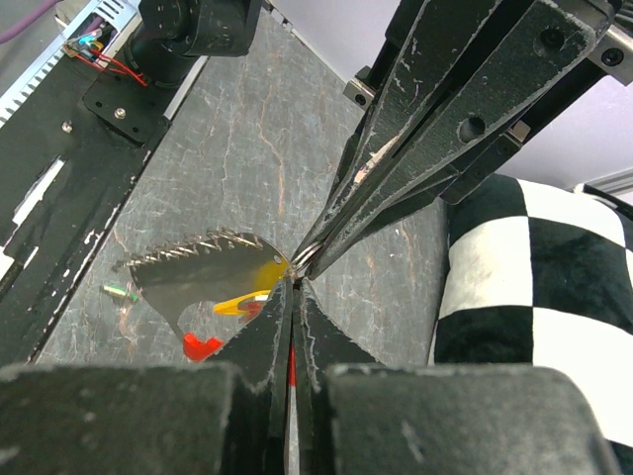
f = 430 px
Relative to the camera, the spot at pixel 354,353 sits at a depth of 3.3in.
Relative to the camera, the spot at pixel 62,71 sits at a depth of 15.5in.
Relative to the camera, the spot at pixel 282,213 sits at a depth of 21.3in.
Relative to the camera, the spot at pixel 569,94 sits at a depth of 6.3in.
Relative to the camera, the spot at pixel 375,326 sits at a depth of 23.9in.
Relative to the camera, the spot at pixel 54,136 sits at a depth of 14.7in.
